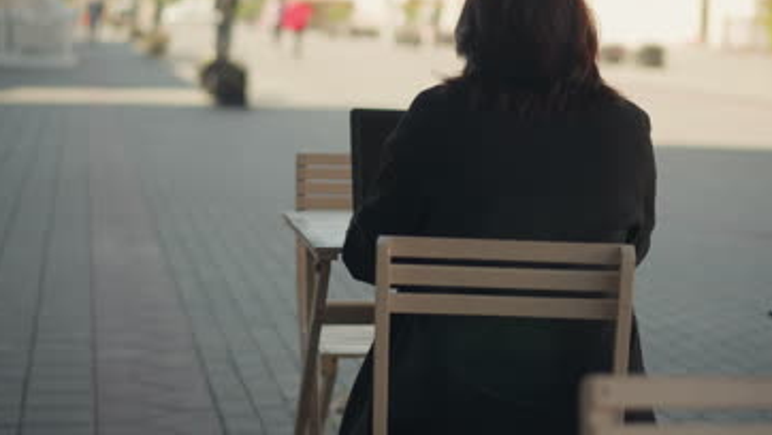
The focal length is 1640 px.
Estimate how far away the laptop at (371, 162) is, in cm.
429.3
